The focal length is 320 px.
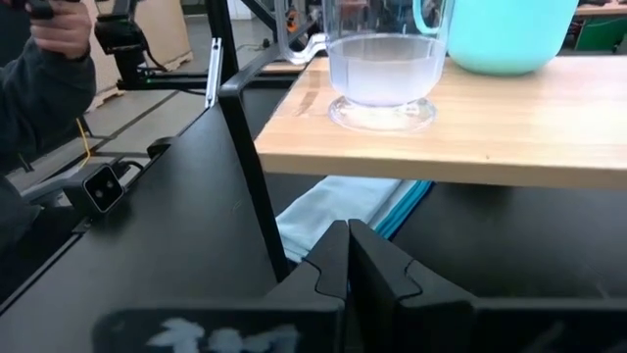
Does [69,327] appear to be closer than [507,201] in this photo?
Yes

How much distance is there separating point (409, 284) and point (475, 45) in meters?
0.25

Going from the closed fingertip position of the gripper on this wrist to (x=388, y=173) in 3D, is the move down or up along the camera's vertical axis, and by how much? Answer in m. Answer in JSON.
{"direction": "up", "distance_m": 0.021}

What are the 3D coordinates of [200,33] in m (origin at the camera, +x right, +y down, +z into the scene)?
(-1.314, -1.646, 3.612)

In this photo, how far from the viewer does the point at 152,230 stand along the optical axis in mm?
342

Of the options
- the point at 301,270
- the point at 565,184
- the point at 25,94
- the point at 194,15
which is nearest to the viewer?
the point at 301,270

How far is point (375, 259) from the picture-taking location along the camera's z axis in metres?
0.07

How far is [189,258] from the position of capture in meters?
0.31

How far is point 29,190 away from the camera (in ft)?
2.78

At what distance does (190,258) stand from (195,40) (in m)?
3.90

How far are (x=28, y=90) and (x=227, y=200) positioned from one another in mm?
372

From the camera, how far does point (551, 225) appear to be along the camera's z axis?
0.33m

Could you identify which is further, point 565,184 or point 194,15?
point 194,15

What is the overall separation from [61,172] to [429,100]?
247.7cm

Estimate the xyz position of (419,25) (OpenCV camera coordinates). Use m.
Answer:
(0.052, -0.074, 0.154)

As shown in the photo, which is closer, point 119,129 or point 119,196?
point 119,196

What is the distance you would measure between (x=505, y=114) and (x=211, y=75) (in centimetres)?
60.8

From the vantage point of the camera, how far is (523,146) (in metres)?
0.16

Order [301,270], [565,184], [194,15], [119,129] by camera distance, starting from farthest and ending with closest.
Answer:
1. [194,15]
2. [119,129]
3. [565,184]
4. [301,270]

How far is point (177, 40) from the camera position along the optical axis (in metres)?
3.51

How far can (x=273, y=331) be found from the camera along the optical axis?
35mm

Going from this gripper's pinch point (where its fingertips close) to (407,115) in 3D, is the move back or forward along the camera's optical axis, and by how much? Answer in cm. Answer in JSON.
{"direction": "forward", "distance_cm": 7.5}

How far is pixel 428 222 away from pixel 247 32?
3388 millimetres

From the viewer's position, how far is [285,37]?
0.17 m

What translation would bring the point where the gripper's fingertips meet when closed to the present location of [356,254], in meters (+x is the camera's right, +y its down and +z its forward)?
(0.001, 0.002, -0.023)

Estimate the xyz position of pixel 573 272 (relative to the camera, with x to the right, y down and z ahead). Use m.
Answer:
(0.232, 0.085, 0.280)

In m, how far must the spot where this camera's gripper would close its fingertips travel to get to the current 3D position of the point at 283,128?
0.10
